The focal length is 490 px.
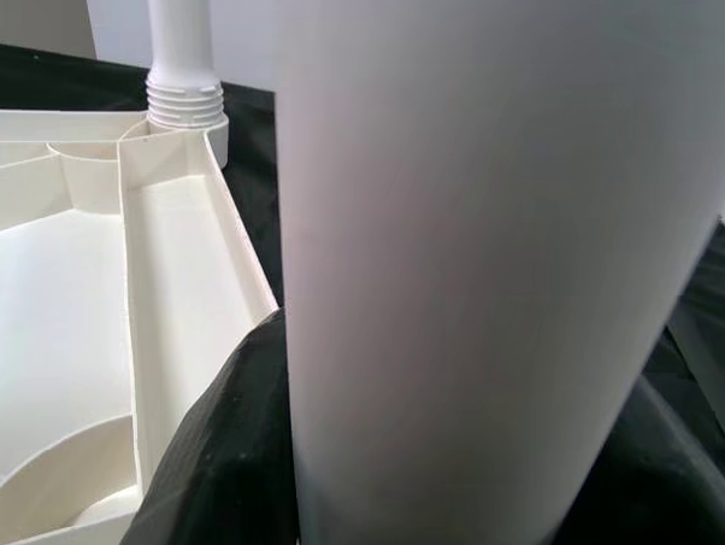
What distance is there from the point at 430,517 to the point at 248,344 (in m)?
0.032

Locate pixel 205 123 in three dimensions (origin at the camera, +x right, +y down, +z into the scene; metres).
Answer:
(-0.104, -0.099, 0.323)

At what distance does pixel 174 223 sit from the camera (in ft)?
0.950

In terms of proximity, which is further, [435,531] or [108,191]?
[108,191]

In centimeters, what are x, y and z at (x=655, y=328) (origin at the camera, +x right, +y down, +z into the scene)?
(3.4, 0.6, 5.6)

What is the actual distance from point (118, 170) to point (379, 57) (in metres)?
0.294

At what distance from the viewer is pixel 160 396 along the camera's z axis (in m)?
0.172

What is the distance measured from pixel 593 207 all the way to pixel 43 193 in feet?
1.033

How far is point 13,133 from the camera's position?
11.56 inches

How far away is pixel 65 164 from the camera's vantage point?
0.946 ft

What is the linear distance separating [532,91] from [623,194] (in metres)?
0.013

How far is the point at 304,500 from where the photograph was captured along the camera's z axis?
63 mm

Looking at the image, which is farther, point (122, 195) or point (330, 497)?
point (122, 195)

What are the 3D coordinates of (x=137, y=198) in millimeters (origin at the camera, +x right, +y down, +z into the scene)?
(-141, -47, 306)

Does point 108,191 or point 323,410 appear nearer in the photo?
point 323,410

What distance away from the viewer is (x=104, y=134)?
317 millimetres

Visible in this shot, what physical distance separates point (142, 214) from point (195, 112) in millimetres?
77

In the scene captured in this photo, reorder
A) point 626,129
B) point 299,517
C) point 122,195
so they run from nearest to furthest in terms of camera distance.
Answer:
point 626,129
point 299,517
point 122,195

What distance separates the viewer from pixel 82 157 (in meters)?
0.299

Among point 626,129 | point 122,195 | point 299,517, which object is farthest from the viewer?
point 122,195

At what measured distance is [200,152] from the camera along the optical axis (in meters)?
0.328

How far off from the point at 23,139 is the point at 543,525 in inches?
13.61

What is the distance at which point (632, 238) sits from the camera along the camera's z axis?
4.8cm
